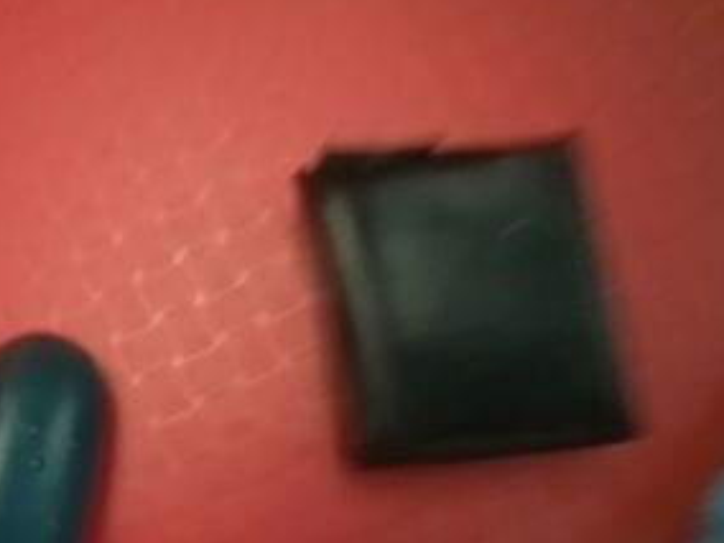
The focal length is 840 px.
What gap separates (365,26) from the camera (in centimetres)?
15.6

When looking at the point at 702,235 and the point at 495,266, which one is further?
the point at 702,235

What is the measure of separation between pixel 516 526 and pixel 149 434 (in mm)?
63

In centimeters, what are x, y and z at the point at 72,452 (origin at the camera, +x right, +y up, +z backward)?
(-4.3, -2.7, -12.2)

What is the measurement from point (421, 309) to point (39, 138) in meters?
0.073

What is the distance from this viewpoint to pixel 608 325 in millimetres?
129

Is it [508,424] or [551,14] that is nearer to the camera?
[508,424]

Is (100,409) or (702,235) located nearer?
(100,409)

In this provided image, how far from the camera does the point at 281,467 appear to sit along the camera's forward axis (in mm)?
140

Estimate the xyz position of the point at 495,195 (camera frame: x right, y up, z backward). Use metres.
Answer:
(0.019, 0.011, -0.130)

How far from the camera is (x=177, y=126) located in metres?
0.147

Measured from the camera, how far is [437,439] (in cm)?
12.3

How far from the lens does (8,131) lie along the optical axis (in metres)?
0.143

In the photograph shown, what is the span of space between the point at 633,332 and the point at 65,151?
0.102 m

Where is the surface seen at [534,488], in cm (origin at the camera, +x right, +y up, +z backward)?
(2.9, -3.6, -14.6)

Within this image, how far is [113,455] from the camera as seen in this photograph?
0.135 m

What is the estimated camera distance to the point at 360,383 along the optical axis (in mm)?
123

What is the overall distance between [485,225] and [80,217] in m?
0.066

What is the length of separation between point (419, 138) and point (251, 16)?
0.119ft

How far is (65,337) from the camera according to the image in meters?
0.129
